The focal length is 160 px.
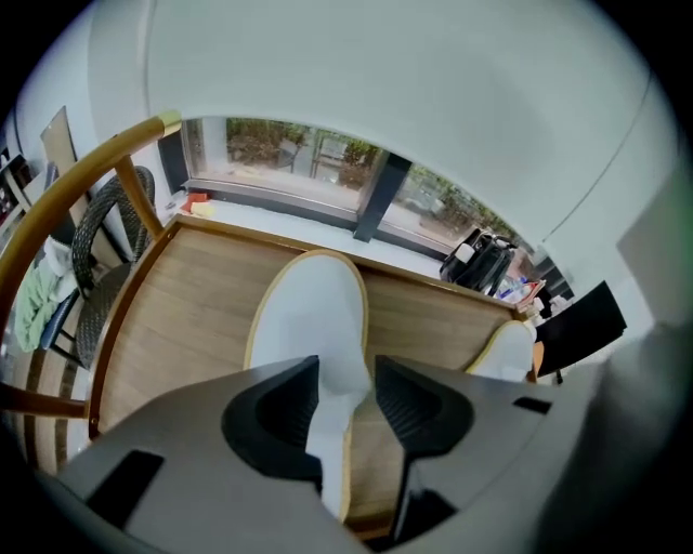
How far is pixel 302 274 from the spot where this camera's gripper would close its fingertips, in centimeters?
9.3

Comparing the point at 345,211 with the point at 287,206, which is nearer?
the point at 287,206

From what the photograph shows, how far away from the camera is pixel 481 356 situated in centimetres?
18.6

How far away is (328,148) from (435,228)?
74.0cm

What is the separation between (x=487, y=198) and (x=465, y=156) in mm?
186

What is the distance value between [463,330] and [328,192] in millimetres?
781

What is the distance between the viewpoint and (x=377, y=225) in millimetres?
627

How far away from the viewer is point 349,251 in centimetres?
64.9

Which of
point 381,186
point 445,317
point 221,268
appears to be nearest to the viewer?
point 221,268

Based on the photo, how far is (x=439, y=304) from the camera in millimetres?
219

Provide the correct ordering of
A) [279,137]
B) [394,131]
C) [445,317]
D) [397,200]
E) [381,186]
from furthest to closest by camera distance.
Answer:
[397,200] → [279,137] → [381,186] → [394,131] → [445,317]

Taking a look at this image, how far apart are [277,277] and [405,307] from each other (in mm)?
155

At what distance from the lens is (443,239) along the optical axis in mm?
867

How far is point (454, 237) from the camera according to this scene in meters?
0.893

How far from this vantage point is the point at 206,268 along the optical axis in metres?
0.149

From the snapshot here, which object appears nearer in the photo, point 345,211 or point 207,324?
point 207,324

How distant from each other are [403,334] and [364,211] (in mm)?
511

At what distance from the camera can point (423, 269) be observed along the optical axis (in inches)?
28.77

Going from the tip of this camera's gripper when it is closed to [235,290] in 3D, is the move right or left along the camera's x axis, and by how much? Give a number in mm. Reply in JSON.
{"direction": "left", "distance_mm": 122}

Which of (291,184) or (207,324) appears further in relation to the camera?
(291,184)

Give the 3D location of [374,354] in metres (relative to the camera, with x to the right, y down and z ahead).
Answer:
(0.029, 0.081, 0.160)

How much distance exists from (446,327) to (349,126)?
0.492 metres

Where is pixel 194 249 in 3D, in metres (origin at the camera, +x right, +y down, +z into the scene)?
(-0.183, -0.034, 0.154)

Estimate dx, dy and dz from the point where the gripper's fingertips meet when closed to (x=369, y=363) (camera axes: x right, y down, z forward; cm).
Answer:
(1.6, 3.5, 4.6)

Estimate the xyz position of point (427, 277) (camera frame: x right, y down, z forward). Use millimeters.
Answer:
(119, 1, 227)

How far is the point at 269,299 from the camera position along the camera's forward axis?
0.146 meters

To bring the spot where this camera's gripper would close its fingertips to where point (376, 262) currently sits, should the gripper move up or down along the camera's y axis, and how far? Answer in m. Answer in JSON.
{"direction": "up", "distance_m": 0.073}
